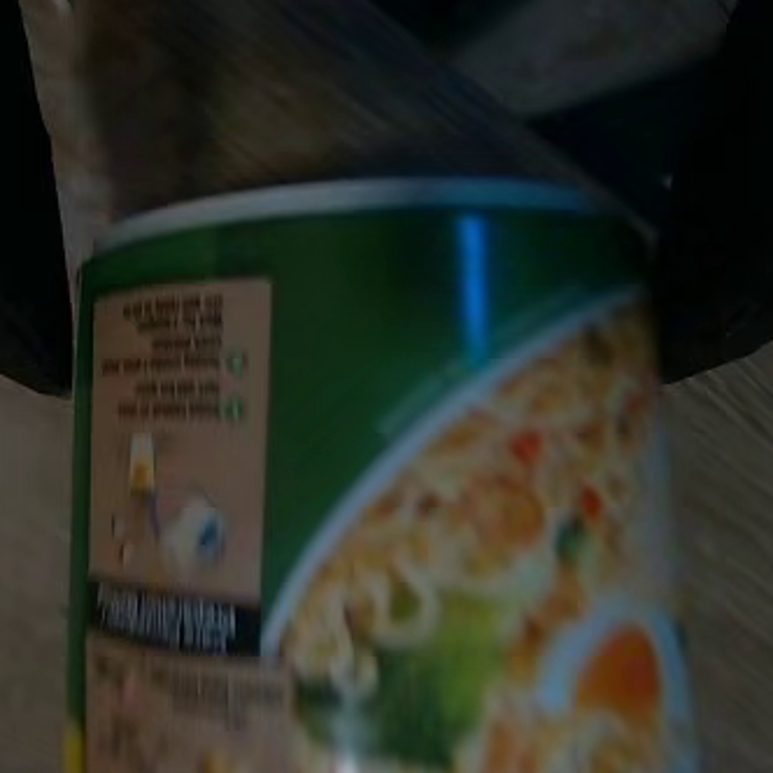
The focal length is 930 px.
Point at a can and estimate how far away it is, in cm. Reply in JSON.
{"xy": [385, 767], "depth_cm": 8.1}
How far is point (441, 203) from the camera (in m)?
0.084
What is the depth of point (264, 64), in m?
0.125
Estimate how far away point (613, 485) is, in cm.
8.9
